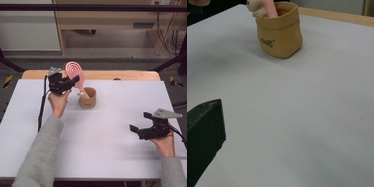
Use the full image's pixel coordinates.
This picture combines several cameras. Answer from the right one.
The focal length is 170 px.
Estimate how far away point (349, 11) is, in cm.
136.9
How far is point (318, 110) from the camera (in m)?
0.212
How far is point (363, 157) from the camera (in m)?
0.161
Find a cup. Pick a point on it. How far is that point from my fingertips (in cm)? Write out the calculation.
Where the fingertips would meet: pixel (304, 103), depth: about 11.2 cm
Cup: pixel (280, 31), depth: about 27.5 cm
Ahead = object depth - fingertip depth = 27.5 - 11.2 = 16.3 cm
Right of the fingertips: about -2.7 cm
Down from the fingertips: about -10.7 cm
Total distance = sqrt(ahead^2 + right^2 + down^2) = sqrt(16.3^2 + (-2.7)^2 + (-10.7)^2) = 19.7 cm
